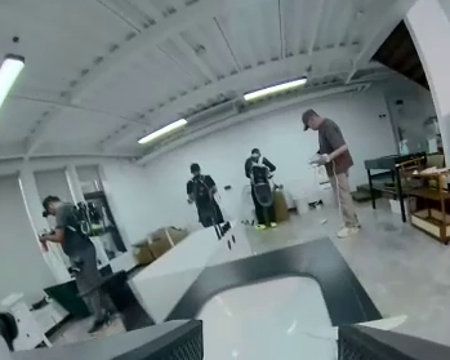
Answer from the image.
Point column 419, row 231 and point column 275, row 153: which one is nearer to the camera?
Point column 419, row 231 is closer to the camera.

How far is point column 449, row 202 from me, looking through this camera?
Its depth is about 1.28 m.

Given point column 195, row 57 and point column 396, row 290, return the one closer to the camera.
Looks like point column 396, row 290.

Depth estimate for point column 138, row 75, please.
Approximately 2.75 m.

